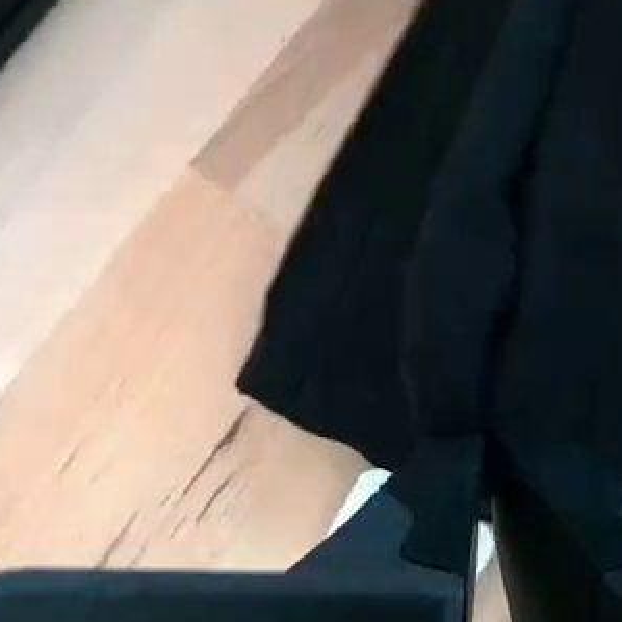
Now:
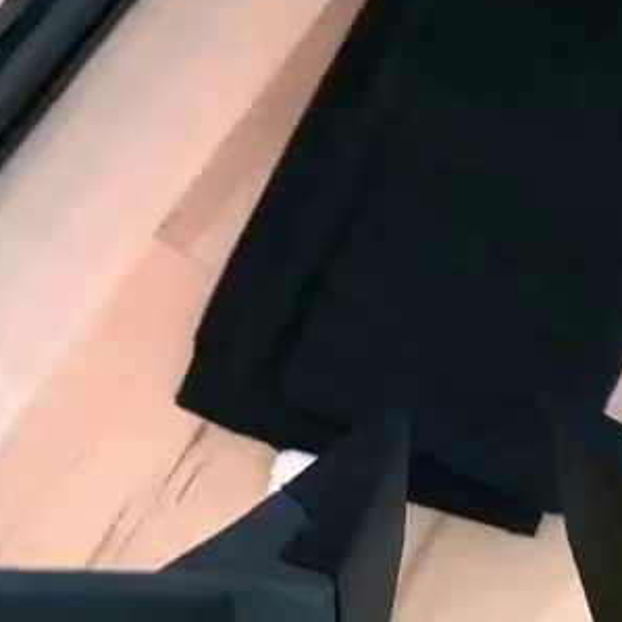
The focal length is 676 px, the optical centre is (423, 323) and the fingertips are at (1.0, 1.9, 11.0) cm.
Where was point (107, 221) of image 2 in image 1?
[130, 138]
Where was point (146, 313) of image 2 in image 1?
[176, 264]
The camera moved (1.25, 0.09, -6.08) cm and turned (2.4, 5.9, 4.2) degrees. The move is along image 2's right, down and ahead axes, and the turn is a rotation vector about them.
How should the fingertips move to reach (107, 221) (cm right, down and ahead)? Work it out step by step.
Match in image 1: (130, 138)
Lens distortion: small
Without the rotation = (130, 138) rotated by (-2.4, -5.9, -4.2) degrees = (34, 185)
Parallax in x = 34 − 107 = -73 px
Pixels from centre = 34 − 423 = -389 px
Depth = (focal length × move right − pixels from centre × move ahead) ÷ parallax = (676 × 1.25 − (-389) × (-6.08)) ÷ (-73) = (845 − 2365.12) ÷ (-73) = -1520.12 ÷ (-73) = 20.8 cm
Right of the camera = (x − centre x) × depth ÷ focal length = (107 − 423) × 20.8 ÷ 676 = -9.7 cm
Down from the camera = (y − centre y) × depth ÷ focal length = (221 − 323) × 20.8 ÷ 676 = -3.1 cm
From the fingertips = (right, down, depth) − fingertips = (-9.7, -3.1, 20.8) − (1.0, 1.9, 11.0) = (-10.7, -5.0, 9.8) cm
Between the fingers? no
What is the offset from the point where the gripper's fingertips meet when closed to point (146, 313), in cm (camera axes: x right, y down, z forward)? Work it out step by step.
Match in image 1: (176, 264)
Lens distortion: small
Without the rotation = (176, 264) rotated by (-2.4, -5.9, -4.2) degrees = (92, 312)
Parallax in x = 92 − 146 = -54 px
Pixels from centre = 92 − 423 = -331 px
Depth = (focal length × move right − pixels from centre × move ahead) ÷ parallax = (676 × 1.25 − (-331) × (-6.08)) ÷ (-54) = (845 − 2012.48) ÷ (-54) = -1167.48 ÷ (-54) = 21.6 cm
Right of the camera = (x − centre x) × depth ÷ focal length = (146 − 423) × 21.6 ÷ 676 = -8.9 cm
Down from the camera = (y − centre y) × depth ÷ focal length = (313 − 323) × 21.6 ÷ 676 = -0.3 cm
From the fingertips = (right, down, depth) − fingertips = (-8.9, -0.3, 21.6) − (1.0, 1.9, 11.0) = (-9.9, -2.2, 10.6) cm
Between the fingers? no
